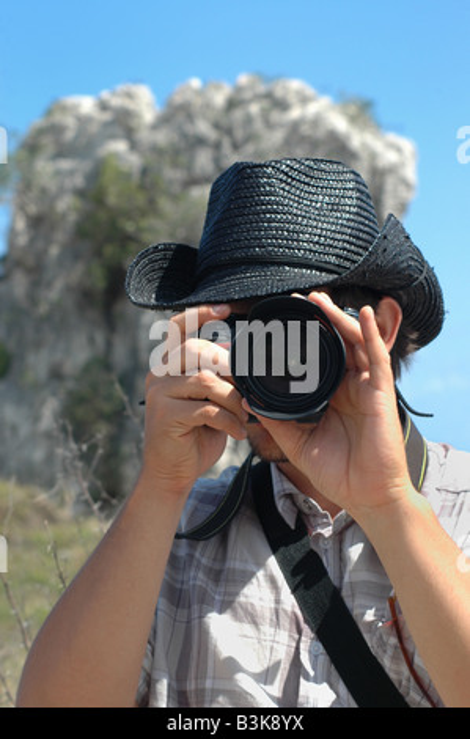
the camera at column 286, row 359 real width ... 11.9 cm
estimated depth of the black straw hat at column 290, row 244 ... 107.1 cm
